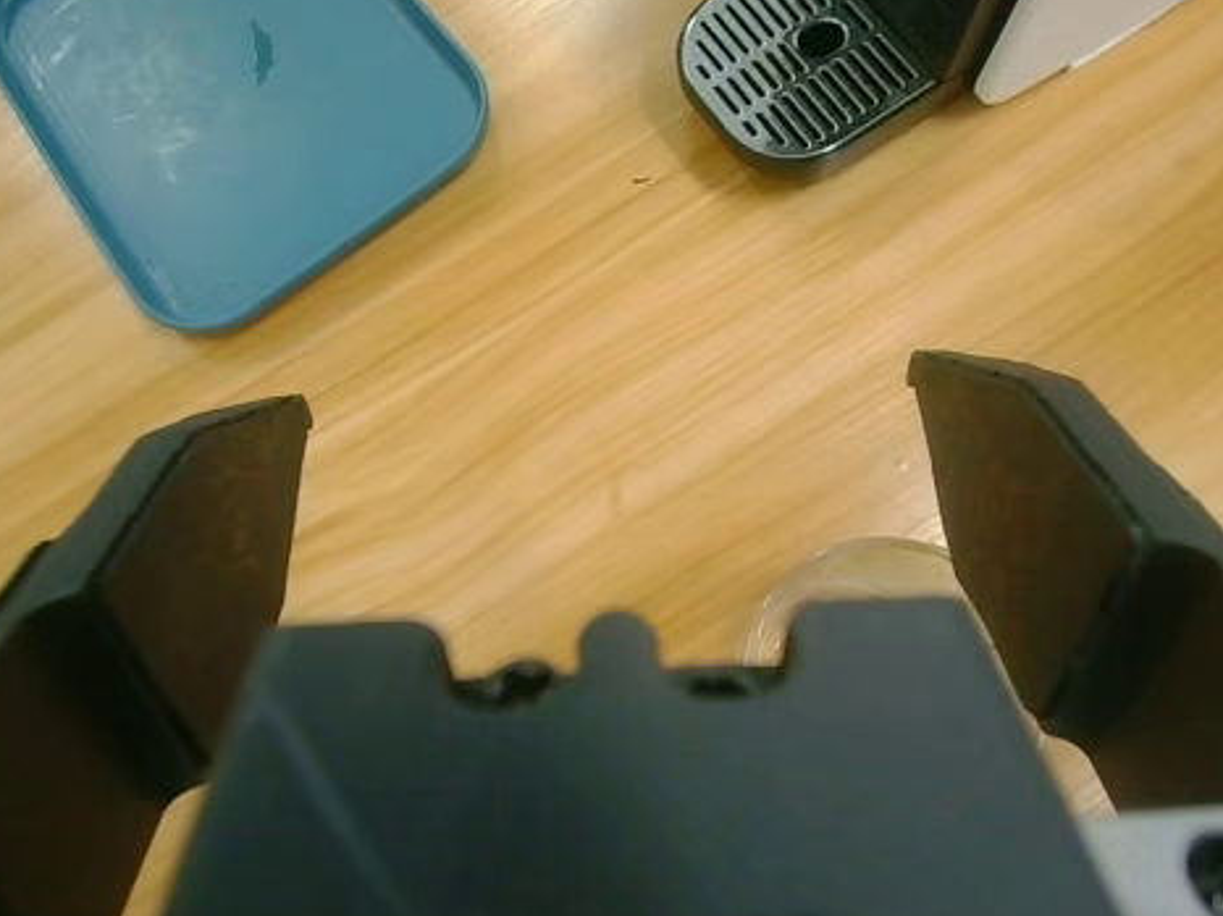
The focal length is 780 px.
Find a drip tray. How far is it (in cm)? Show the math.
Pixel: (791, 66)
Edges: (728, 135), (866, 1)
Span in pixels = √((866 − 728)² + (135 − 1)²) = 192 px
Actual span ≈ 7.6 cm
Distance from the camera = focal length × actual span ÷ span in pixels = 780 × 7.6 ÷ 192 = 30.9 cm
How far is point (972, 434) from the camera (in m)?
0.104
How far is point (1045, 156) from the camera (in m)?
0.307
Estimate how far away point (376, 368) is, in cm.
31.4
